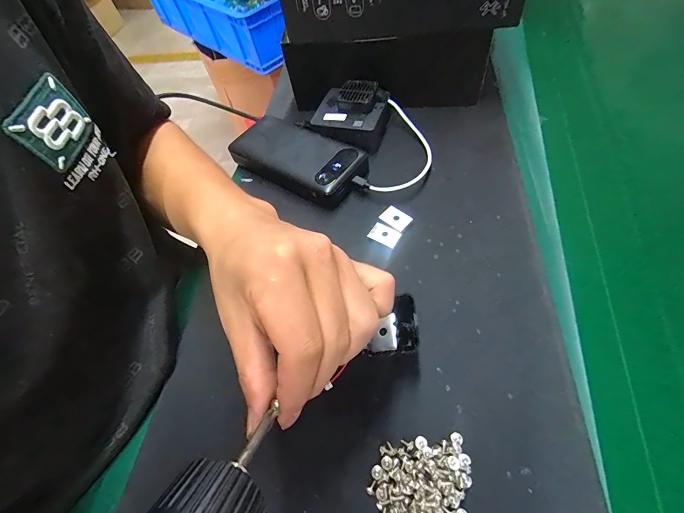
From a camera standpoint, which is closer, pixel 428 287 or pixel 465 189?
pixel 428 287

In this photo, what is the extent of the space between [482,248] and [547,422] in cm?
14.2

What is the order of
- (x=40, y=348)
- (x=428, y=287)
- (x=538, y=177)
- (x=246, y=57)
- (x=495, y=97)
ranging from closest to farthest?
(x=40, y=348) → (x=428, y=287) → (x=538, y=177) → (x=495, y=97) → (x=246, y=57)

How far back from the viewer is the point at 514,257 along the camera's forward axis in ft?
0.95

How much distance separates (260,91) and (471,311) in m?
1.01

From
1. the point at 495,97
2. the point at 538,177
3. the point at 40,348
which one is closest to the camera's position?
the point at 40,348

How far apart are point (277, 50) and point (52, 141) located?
2.591 ft

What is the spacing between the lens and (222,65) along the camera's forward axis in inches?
40.78

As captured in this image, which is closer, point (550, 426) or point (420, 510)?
point (420, 510)

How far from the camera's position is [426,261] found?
0.981 feet

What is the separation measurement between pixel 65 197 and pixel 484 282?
298mm

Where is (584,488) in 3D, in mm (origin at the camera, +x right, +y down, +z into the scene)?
(145, 138, 199)

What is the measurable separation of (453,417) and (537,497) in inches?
2.37

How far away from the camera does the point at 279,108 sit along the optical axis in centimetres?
49.0

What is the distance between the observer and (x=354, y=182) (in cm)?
35.2

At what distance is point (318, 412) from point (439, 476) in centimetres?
8.6

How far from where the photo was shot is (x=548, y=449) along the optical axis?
21.2 cm

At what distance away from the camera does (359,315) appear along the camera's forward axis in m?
0.17

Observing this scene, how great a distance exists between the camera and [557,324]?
25.2 cm

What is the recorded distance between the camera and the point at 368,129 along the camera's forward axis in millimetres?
365

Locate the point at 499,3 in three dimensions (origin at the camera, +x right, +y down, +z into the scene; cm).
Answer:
(14.7, -23.5, 31.2)

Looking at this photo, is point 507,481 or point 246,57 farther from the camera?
point 246,57

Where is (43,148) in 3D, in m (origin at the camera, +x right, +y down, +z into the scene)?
(-0.157, -0.057, 0.175)
